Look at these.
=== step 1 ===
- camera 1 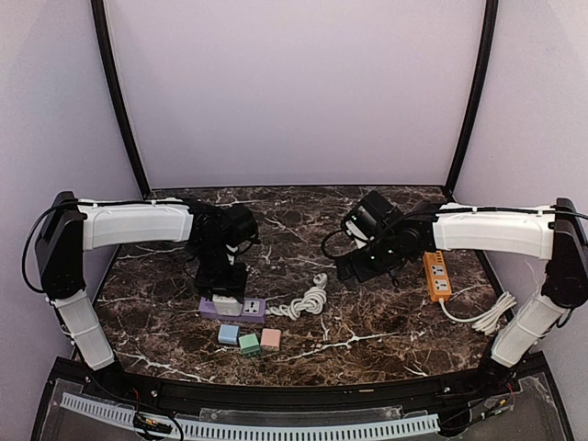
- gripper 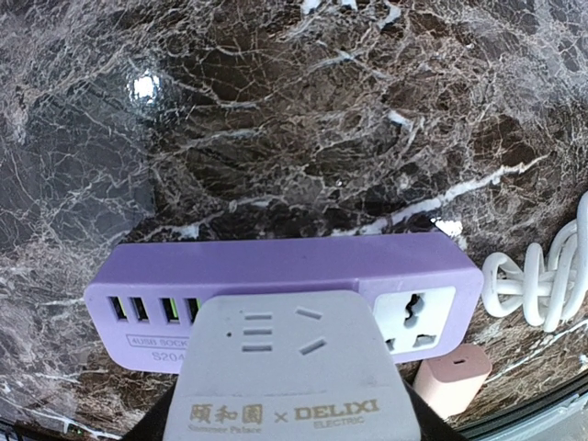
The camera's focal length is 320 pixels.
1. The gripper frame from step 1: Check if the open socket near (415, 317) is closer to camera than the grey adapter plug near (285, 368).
no
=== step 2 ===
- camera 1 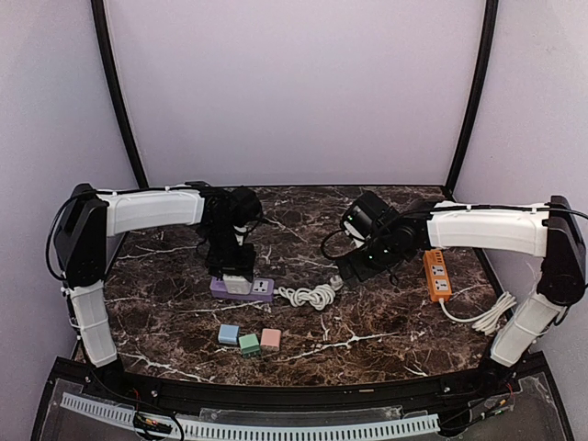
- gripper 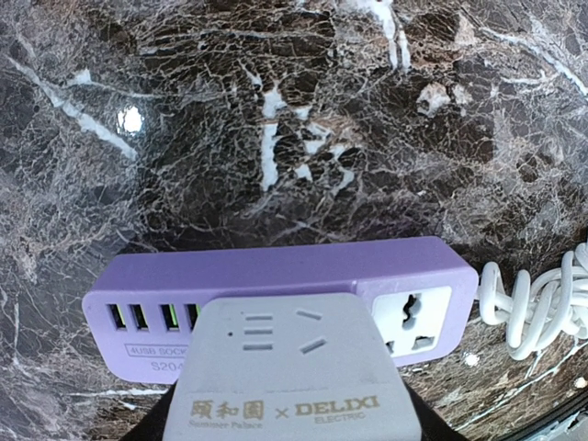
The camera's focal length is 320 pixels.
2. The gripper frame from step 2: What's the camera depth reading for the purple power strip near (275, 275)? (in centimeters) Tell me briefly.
Roughly 10.8 cm from the viewpoint.
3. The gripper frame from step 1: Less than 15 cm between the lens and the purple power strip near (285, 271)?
yes
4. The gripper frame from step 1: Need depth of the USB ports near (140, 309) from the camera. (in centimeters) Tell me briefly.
About 10.9 cm.
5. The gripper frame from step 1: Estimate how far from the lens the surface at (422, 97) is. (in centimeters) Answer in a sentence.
It's about 10.8 cm away.
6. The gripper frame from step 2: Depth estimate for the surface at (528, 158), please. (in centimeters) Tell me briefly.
About 12.7 cm.
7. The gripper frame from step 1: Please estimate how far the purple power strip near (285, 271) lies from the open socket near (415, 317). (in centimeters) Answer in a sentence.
My estimate is 5.6 cm.
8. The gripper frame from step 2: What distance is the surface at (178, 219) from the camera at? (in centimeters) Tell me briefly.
About 12.4 cm.
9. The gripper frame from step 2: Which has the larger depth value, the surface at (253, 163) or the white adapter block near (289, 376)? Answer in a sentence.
The more distant is the surface at (253, 163).
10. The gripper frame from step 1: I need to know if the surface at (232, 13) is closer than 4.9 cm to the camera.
no
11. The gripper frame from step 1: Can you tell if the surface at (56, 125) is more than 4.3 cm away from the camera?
yes
